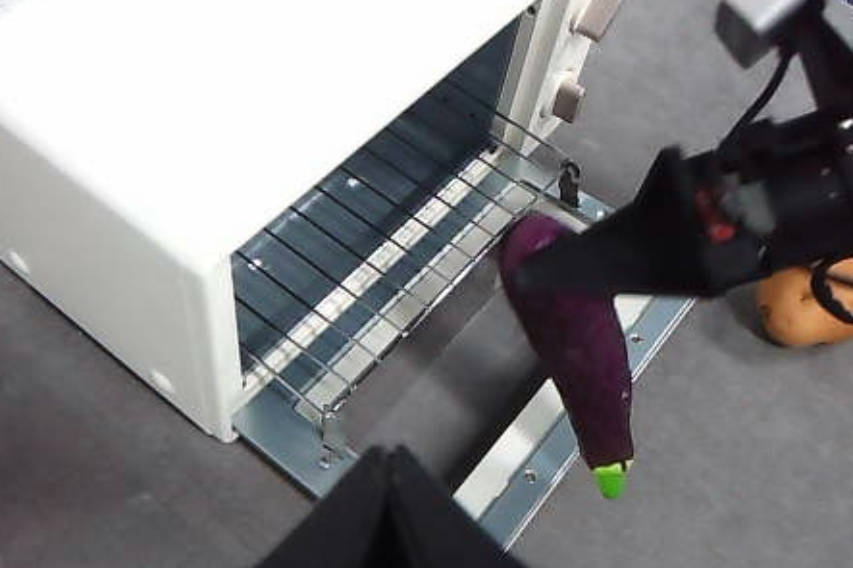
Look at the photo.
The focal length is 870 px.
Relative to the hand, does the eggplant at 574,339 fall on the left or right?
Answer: Right
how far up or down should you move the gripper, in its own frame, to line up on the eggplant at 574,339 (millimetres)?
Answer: 84 mm down
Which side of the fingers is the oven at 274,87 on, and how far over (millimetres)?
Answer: 53 mm left
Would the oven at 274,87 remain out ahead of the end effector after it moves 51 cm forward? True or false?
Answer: False
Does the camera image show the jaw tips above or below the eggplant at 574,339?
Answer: Below
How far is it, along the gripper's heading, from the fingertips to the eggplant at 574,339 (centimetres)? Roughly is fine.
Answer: Approx. 26 cm
